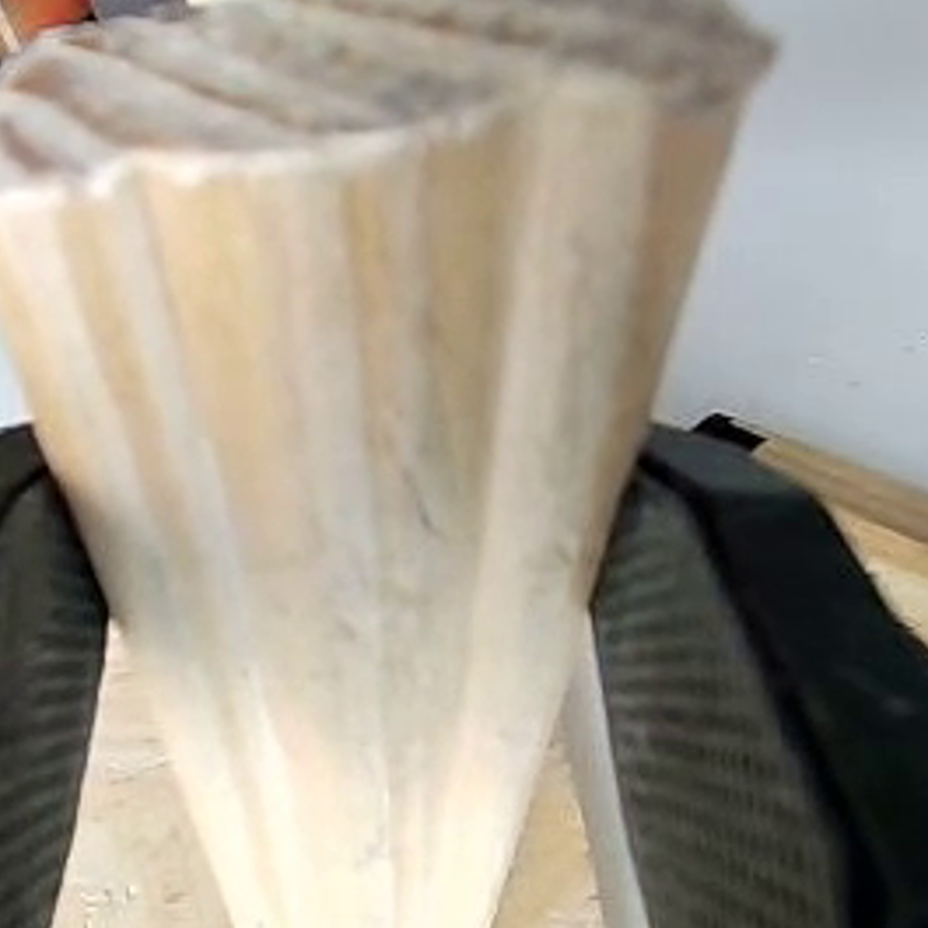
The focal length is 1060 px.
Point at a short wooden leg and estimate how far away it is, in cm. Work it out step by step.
Position in the image: (362, 453)
Endpoints: (1, 330), (607, 526)
Span in the image = sqrt((607 - 1)**2 + (526 - 330)**2) = 637 px
Physical span ~ 4.7 cm
Depth = focal length * physical span / span in the image = 1060 * 4.7 / 637 = 7.8 cm
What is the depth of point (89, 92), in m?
0.068
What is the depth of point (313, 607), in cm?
8.3
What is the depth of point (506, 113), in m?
0.061
